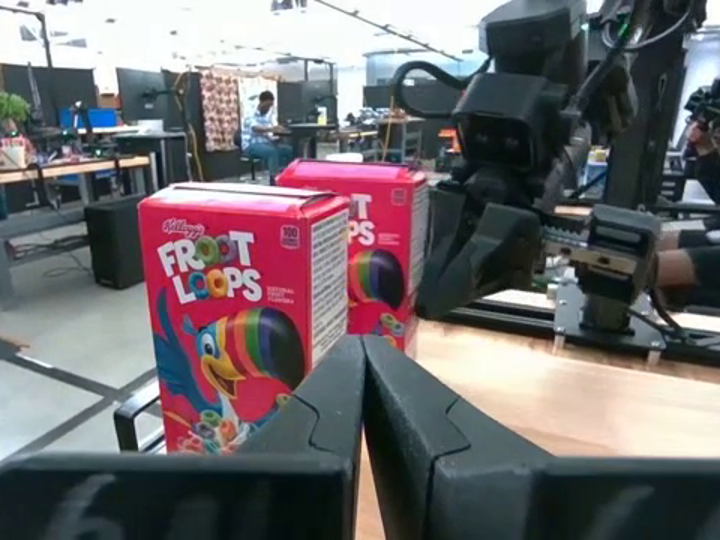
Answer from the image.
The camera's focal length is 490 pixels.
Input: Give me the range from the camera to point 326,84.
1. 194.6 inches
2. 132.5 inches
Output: 1
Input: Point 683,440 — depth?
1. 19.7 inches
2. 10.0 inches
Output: 2
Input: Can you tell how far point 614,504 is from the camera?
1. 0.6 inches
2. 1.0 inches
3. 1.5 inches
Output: 3
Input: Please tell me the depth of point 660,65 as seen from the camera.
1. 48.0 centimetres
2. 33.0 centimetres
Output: 1
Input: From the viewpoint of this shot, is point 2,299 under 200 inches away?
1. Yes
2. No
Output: 1
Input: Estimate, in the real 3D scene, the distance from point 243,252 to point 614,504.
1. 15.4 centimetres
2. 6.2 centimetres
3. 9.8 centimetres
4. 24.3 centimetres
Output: 1
